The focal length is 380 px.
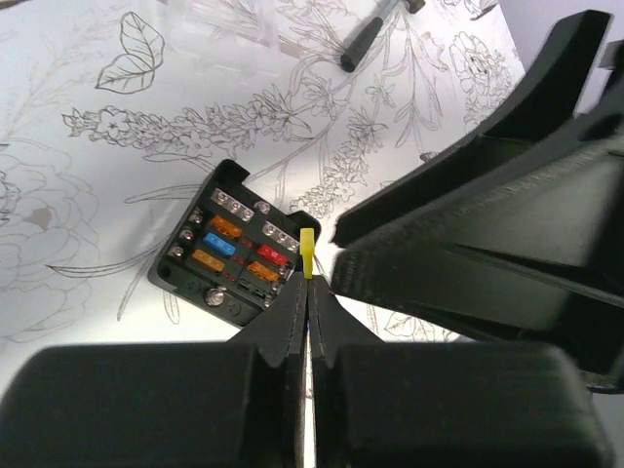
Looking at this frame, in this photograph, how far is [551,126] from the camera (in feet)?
0.461

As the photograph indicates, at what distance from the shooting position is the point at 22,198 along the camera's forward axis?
21.0 centimetres

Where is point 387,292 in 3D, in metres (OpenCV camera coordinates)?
(0.022, 0.017, 0.113)

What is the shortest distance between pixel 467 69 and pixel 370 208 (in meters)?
0.433

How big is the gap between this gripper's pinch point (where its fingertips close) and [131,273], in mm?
134

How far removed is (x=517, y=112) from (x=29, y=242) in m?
0.246

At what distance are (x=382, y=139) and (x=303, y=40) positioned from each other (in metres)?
0.118

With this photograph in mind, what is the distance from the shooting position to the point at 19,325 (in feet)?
0.652

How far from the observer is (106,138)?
9.42 inches

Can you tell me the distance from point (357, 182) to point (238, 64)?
141 mm

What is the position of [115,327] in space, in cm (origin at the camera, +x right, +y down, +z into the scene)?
(-11.6, 5.4, 22.3)

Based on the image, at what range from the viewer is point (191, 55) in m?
0.282

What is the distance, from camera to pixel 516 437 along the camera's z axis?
2.9 centimetres

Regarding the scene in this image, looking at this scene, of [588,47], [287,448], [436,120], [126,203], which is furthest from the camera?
[436,120]

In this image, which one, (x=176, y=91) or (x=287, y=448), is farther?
(x=176, y=91)

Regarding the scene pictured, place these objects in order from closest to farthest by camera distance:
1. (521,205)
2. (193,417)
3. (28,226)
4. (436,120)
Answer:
1. (193,417)
2. (521,205)
3. (28,226)
4. (436,120)

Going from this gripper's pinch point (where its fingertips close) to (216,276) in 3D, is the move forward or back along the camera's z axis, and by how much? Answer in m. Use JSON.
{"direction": "forward", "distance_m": 0.085}

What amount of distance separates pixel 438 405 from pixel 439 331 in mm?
368

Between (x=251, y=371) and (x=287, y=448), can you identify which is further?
(x=287, y=448)

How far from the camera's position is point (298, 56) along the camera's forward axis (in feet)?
1.111

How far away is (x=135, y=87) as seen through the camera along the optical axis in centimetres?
25.5

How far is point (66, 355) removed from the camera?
0.111 ft

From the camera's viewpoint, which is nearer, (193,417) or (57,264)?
(193,417)

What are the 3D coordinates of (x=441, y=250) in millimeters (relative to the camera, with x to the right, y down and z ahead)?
(36, 4, 107)

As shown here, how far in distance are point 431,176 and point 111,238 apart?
0.189 metres

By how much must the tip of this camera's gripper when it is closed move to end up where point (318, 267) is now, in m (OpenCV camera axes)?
(0.011, 0.008, 0.159)

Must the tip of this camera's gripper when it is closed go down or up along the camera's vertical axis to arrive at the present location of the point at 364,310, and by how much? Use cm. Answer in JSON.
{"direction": "down", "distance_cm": 4.6}
